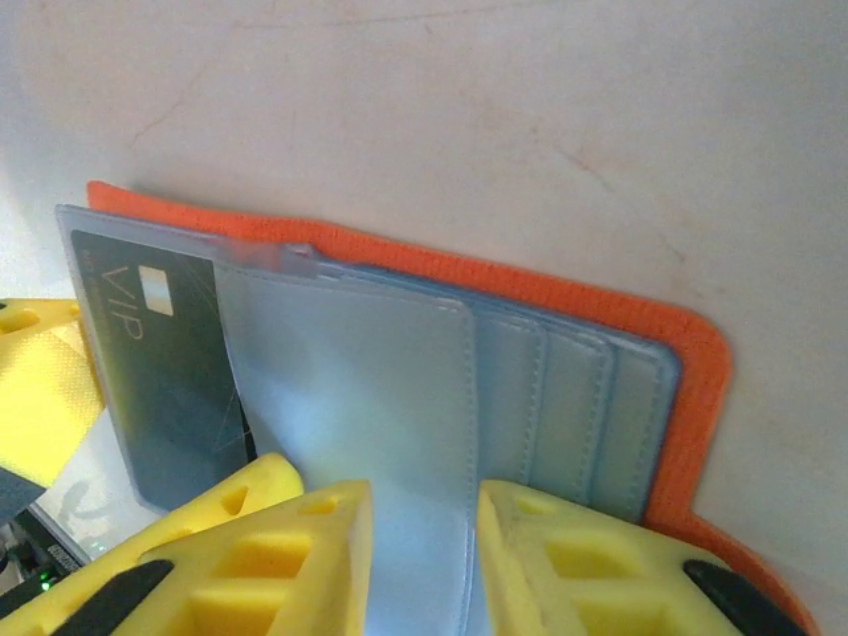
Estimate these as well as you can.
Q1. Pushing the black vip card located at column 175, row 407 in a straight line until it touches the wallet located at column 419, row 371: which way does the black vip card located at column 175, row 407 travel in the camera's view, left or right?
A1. Right

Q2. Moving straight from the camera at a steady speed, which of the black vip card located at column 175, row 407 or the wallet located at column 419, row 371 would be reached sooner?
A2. The wallet

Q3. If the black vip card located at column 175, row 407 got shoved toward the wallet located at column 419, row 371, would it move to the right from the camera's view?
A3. Yes

